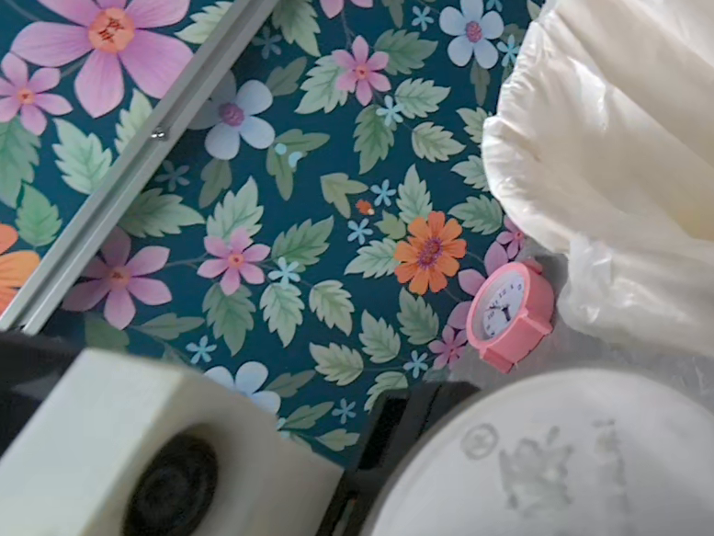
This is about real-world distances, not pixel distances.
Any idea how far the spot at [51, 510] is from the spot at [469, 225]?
~76 centimetres
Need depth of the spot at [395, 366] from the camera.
Somewhere near 85 centimetres.
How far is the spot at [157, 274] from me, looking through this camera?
It's roughly 76 centimetres from the lens.
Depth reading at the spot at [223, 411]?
Close to 12 centimetres.
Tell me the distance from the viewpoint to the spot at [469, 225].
Its depth is about 84 centimetres.
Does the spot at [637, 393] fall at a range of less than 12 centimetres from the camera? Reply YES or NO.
YES
